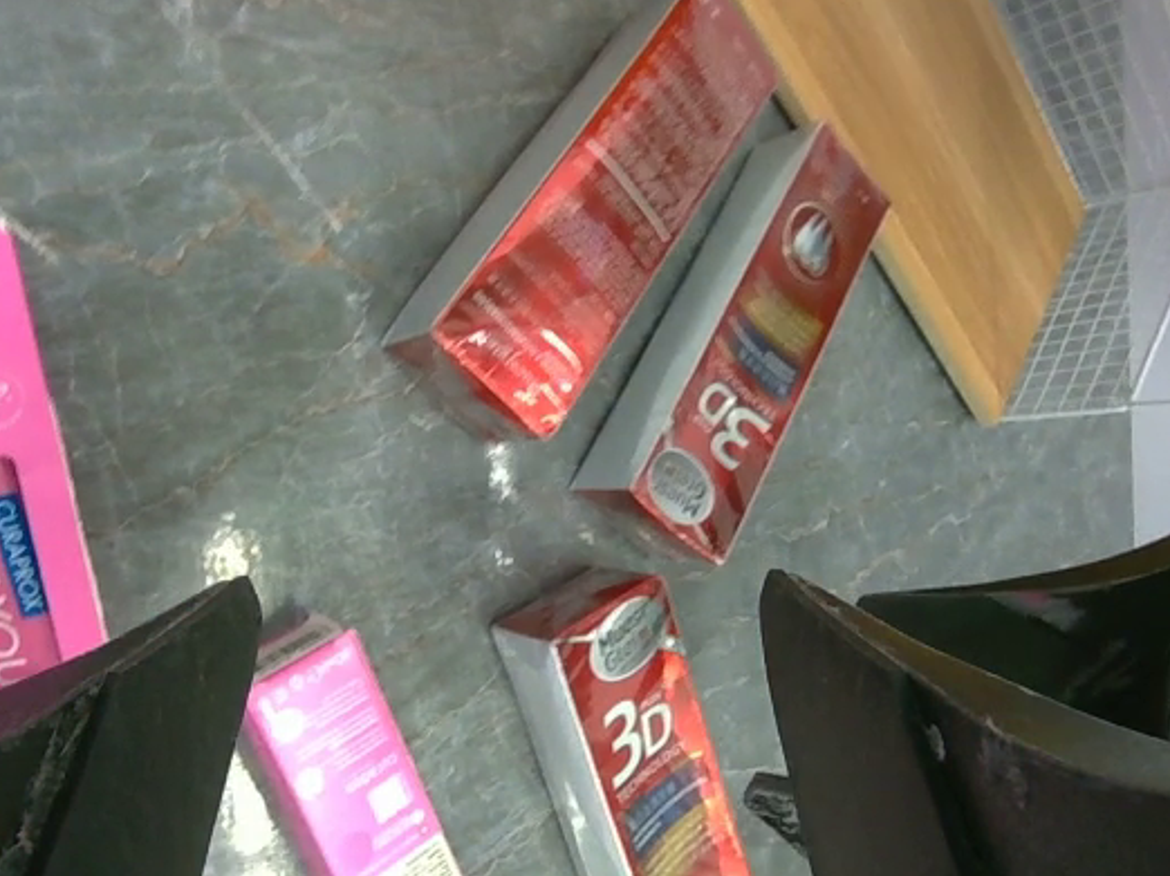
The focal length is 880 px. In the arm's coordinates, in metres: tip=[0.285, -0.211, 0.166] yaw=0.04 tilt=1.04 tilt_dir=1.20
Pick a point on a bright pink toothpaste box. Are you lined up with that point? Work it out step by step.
Bright pink toothpaste box: pixel (337, 765)
Where the gripper would land if lowered vertically: (237, 562)
Gap right in the picture ≈ 0.021 m
Gap up in the picture ≈ -0.060 m
Picture right, in the arm's axes = (cos(yaw), sin(yaw)) = (cos(0.04), sin(0.04)) = (0.999, 0.040)
Picture up, in the arm's axes = (-sin(yaw), cos(yaw)) = (-0.040, 0.999)
Move = gap right × picture right + gap up × picture up = 0.021 × (0.999, 0.040) + (-0.060) × (-0.040, 0.999) = (0.023, -0.059) m
Goal = tip + move = (0.285, -0.211) + (0.023, -0.059) = (0.308, -0.270) m
Length of the move = √(0.023² + (-0.059)²) = 0.063 m
Lined up (within 0.02 m)? 0.063 ≥ 0.02, so no
